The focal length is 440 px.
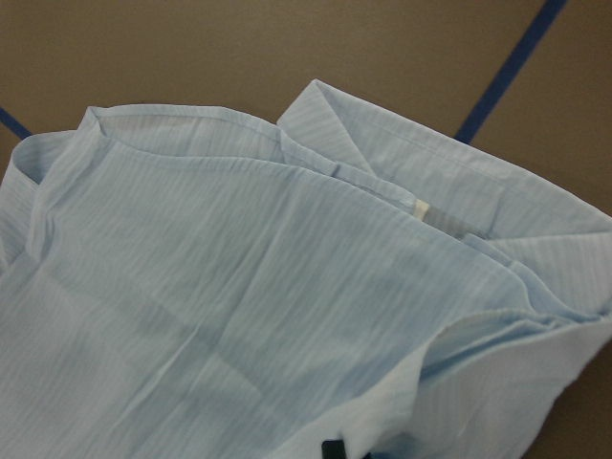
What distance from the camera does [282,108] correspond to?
0.969 ft

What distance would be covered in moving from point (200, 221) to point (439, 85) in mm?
180

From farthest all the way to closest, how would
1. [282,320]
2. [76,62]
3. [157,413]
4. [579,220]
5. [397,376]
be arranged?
[76,62]
[157,413]
[282,320]
[579,220]
[397,376]

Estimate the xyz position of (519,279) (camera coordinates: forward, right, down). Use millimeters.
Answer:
(246, 118, 29)

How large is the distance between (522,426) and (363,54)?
229mm

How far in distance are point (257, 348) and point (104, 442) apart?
14.7 cm

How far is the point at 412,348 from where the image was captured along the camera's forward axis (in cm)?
26.5

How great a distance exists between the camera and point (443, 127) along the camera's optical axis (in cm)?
26.4

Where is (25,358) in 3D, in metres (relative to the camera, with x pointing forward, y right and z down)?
(0.352, -0.225, 0.104)

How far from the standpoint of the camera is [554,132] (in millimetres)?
247

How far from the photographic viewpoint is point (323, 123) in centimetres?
28.4

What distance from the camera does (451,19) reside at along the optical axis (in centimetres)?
26.3

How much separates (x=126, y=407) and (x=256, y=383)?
0.11 metres

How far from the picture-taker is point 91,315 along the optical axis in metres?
0.34

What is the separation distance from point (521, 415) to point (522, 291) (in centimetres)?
6.5

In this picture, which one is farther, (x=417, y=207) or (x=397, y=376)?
(x=417, y=207)

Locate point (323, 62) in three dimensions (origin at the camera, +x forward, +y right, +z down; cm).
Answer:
(28.7, 1.1, -10.7)

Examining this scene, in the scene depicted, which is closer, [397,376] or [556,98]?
[397,376]

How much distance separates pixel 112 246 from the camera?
330 millimetres

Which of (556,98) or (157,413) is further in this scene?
(157,413)

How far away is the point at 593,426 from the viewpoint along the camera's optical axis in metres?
0.24

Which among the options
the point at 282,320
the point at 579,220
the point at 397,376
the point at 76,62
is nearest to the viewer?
the point at 397,376

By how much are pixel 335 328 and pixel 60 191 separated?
0.766 ft
